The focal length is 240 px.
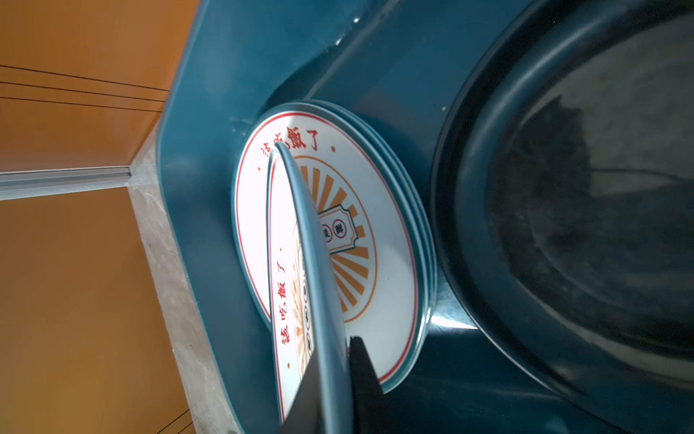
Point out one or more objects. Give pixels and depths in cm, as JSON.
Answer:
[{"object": "black plate", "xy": [563, 225], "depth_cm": 9.1}]

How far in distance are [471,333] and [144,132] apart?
60.7 centimetres

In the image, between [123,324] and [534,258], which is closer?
[534,258]

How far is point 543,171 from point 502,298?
51mm

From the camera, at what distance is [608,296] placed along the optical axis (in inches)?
3.41

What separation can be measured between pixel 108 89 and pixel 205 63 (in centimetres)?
32.0

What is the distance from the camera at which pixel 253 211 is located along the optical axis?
203mm

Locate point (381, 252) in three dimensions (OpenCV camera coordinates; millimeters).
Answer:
(21, 20, 124)

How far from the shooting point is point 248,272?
223mm

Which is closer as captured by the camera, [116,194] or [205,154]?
[205,154]

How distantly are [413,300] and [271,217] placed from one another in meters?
0.109

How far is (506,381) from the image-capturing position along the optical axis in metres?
0.124

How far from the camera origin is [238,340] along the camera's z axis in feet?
0.689

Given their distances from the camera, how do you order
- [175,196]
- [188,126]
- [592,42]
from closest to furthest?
[592,42] < [188,126] < [175,196]

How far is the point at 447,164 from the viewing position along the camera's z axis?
104 mm

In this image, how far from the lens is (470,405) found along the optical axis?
136 mm

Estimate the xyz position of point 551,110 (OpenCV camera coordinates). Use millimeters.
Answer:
(74, -33, 85)

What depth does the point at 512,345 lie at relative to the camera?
103 mm
